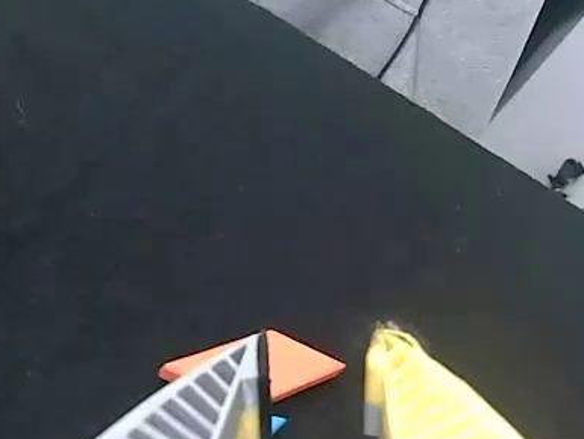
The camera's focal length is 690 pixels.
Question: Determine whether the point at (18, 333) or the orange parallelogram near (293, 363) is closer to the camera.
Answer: That's the point at (18, 333).

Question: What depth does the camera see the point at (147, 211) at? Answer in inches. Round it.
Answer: I'd say 11 in.

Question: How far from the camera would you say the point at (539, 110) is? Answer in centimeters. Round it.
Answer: It's about 214 cm away.

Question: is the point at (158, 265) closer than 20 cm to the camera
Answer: no

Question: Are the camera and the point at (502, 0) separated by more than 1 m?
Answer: no

